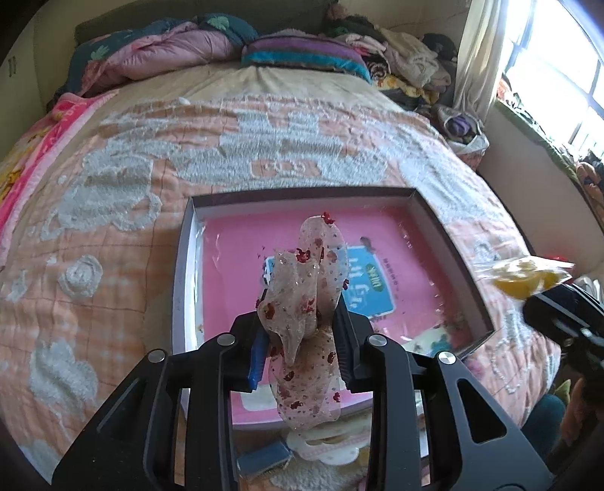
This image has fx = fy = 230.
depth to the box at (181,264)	188 millimetres.
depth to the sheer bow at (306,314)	88 millimetres.
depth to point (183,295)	177 millimetres.
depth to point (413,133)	529 millimetres.
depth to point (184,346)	152 millimetres.
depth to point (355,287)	228 millimetres.
